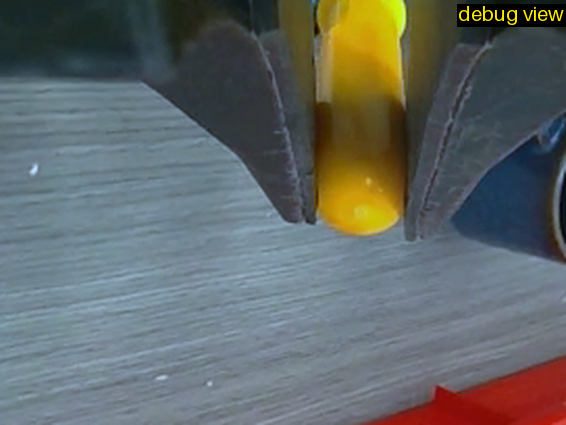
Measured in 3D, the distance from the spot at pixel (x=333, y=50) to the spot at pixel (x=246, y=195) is 17 cm.
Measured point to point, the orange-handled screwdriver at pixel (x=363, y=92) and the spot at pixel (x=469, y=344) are 29 cm apart.
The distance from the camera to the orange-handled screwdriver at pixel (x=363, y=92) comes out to 14 cm.
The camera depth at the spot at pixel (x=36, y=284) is 27 cm.
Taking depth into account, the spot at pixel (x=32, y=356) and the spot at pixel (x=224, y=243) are 8 cm apart.
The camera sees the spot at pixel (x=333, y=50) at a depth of 15 cm.
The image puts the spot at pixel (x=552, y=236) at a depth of 30 cm.
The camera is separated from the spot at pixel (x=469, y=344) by 41 cm.
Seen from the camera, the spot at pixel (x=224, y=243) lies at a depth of 31 cm.
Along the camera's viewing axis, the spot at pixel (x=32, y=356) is 28 cm out.
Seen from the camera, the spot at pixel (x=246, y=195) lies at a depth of 32 cm.
